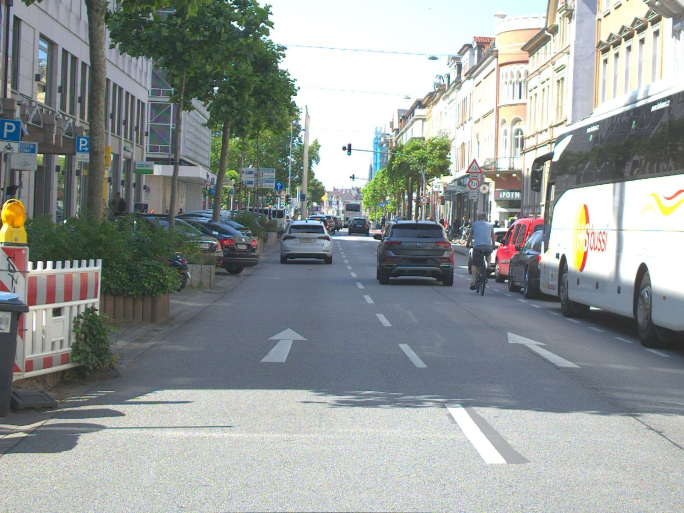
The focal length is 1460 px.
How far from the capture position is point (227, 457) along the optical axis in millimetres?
9458

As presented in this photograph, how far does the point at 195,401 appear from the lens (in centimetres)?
1228

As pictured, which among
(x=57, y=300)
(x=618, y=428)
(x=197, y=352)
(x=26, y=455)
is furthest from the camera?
(x=197, y=352)

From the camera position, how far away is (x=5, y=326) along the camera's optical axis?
11.2 m

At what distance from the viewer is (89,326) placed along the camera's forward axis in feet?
43.8

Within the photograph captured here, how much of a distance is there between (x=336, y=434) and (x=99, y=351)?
3.68 metres

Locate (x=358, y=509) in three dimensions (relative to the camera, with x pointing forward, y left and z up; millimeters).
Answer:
(7836, -88, -1344)

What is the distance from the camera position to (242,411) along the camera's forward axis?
11.5 m

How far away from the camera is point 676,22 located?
53.7m

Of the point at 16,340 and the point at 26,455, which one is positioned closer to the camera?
the point at 26,455

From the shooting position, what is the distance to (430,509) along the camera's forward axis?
7.85 meters

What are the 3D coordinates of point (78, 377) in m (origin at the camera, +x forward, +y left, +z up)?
(13.64, 2.46, -1.12)

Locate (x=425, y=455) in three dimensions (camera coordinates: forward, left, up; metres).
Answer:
(9.74, -0.55, -1.31)

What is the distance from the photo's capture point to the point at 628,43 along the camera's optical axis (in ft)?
206

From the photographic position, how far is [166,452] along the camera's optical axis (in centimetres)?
958

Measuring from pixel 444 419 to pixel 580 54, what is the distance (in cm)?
6606

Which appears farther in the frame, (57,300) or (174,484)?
(57,300)

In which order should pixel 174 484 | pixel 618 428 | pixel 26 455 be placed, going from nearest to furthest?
pixel 174 484, pixel 26 455, pixel 618 428

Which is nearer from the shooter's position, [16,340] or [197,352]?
[16,340]

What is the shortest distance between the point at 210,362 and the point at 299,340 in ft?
10.6

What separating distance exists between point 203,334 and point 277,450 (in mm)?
9598

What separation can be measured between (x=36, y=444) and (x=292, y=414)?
2284 millimetres

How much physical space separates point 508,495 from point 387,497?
2.22 ft
